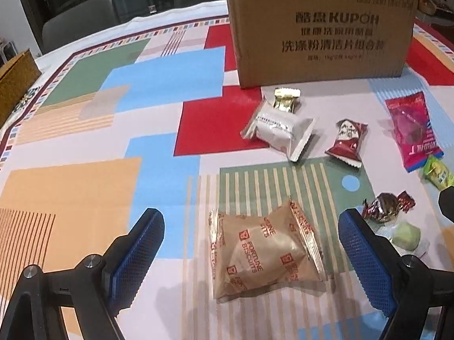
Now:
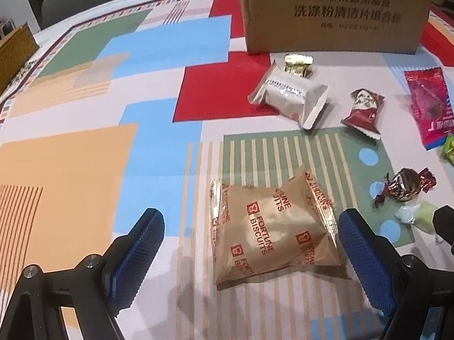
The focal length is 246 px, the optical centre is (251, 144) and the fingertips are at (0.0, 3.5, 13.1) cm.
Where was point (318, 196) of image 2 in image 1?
[301, 223]
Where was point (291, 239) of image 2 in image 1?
[276, 260]
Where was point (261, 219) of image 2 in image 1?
[251, 244]
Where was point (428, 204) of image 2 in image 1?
[406, 223]
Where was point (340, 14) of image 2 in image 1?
[325, 46]
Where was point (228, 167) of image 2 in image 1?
[224, 198]
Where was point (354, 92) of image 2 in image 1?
[338, 123]
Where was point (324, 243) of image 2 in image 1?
[304, 263]
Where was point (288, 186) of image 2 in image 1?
[274, 215]
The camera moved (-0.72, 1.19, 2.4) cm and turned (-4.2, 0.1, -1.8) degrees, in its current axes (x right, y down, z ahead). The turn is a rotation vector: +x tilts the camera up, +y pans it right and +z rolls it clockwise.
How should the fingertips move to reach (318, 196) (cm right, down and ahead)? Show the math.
In image 1: (301, 223)
Lens distortion: small
Corrected for the turn = (301, 223) rotated by (4.2, -0.1, 1.8) degrees = (297, 205)
Disparity in x = 297 - 318 = -21 px
Pixels from centre = 297 - 251 = 46 px
Depth = (focal length * move right - pixels from centre * move ahead) / disparity = (246 * (-0.72) - 46 * 2.4) / (-21) = (-177.12 - 110.4) / (-21) = -287.52 / (-21) = 13.7 cm
Right of the camera: about 3.9 cm
Down from the camera: about 3.0 cm
From the fingertips = (right, down, depth) - fingertips = (3.9, 3.0, 13.7) - (0.0, 3.5, 13.1) = (3.9, -0.5, 0.6) cm
Would the fingertips close on that exact spot? maybe
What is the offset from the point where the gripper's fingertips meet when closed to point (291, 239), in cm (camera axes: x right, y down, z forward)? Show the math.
In image 1: (276, 260)
Lens distortion: noticeable, but triangulation still works here
Corrected for the turn = (276, 260) rotated by (4.2, -0.1, 1.8) degrees = (272, 239)
Disparity in x = 272 - 291 = -19 px
Pixels from centre = 272 - 251 = 21 px
Depth = (focal length * move right - pixels from centre * move ahead) / disparity = (246 * (-0.72) - 21 * 2.4) / (-19) = (-177.12 - 50.4) / (-19) = -227.52 / (-19) = 12.0 cm
Right of the camera: about 2.1 cm
Down from the camera: about 4.9 cm
From the fingertips = (right, down, depth) - fingertips = (2.1, 4.9, 12.0) - (0.0, 3.5, 13.1) = (2.1, 1.4, -1.1) cm
Would the fingertips close on that exact spot? maybe
